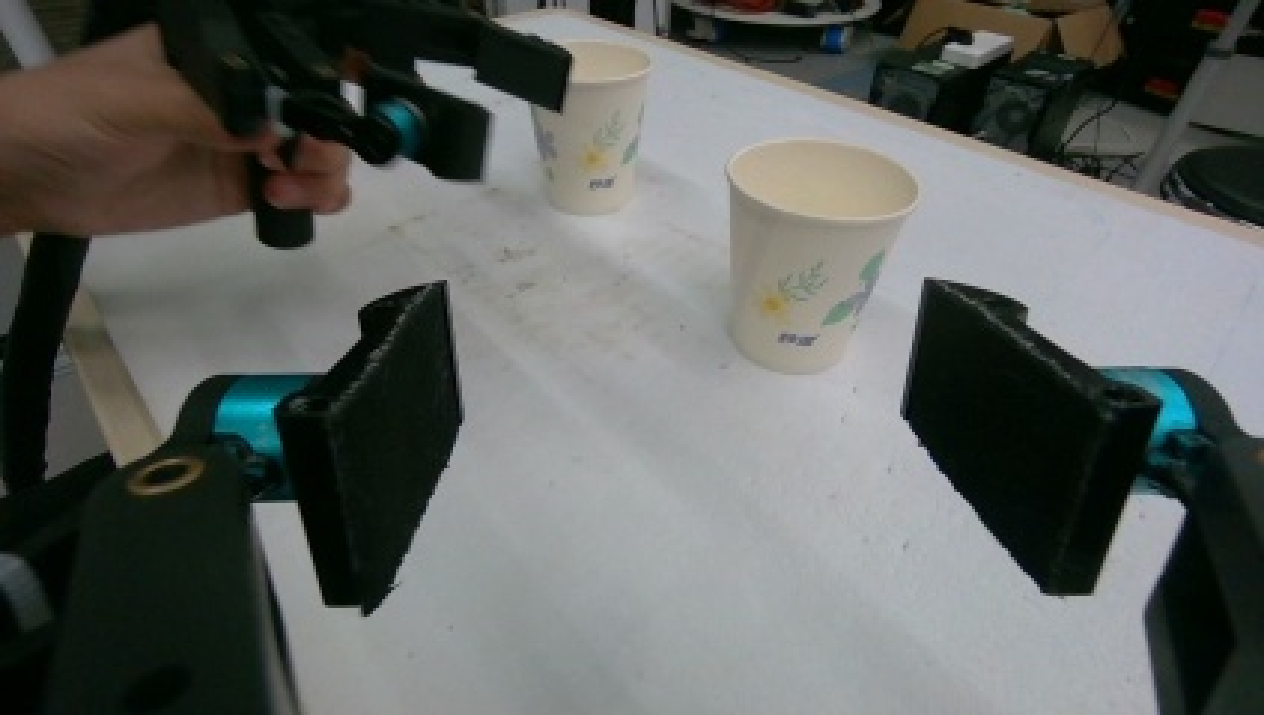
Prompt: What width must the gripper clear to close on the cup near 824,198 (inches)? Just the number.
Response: 2.3

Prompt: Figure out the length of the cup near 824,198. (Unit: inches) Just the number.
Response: 3.8

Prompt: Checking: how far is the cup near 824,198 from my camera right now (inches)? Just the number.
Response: 10.9

